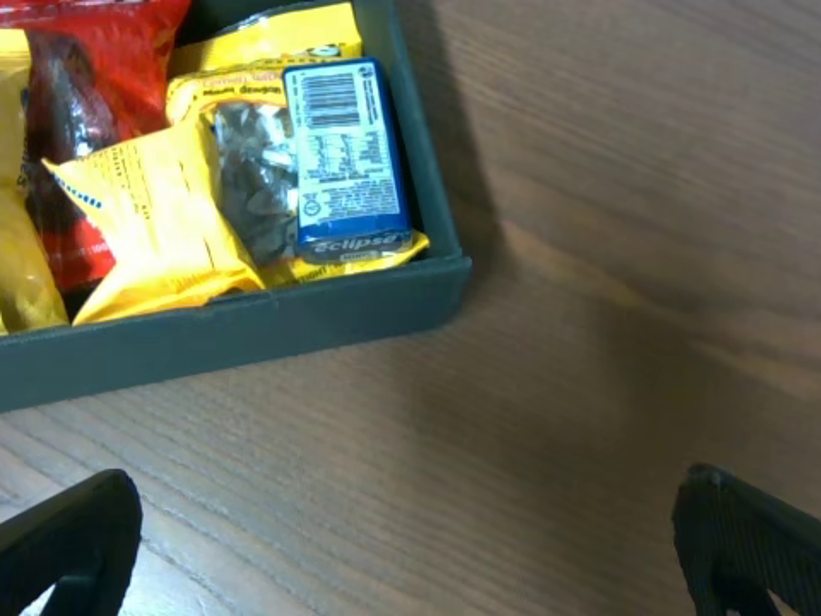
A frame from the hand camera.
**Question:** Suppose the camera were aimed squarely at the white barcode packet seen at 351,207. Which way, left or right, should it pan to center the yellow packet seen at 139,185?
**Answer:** left

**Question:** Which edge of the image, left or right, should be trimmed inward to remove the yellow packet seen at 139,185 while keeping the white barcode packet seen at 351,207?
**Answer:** left

